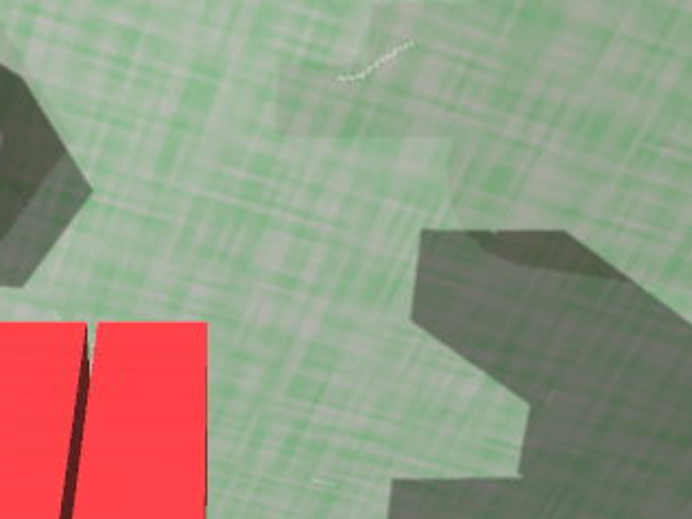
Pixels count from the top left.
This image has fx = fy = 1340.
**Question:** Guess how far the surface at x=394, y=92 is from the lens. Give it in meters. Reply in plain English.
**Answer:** Along the camera's viewing axis, the surface at x=394, y=92 is 0.173 m out.

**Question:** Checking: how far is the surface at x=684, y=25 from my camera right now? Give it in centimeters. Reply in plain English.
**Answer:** The distance from the camera to the surface at x=684, y=25 is 17.2 cm.

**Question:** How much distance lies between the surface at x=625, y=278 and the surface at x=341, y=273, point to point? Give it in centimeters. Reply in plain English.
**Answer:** The 3D distance between the surface at x=625, y=278 and the surface at x=341, y=273 comes to 4.0 cm.

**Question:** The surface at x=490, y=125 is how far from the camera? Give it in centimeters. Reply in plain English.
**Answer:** The distance from the camera to the surface at x=490, y=125 is 17.7 cm.

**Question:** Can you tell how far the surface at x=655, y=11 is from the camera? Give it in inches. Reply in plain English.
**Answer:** The camera is separated from the surface at x=655, y=11 by 6.7 in.

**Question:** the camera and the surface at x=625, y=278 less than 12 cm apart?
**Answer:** nope

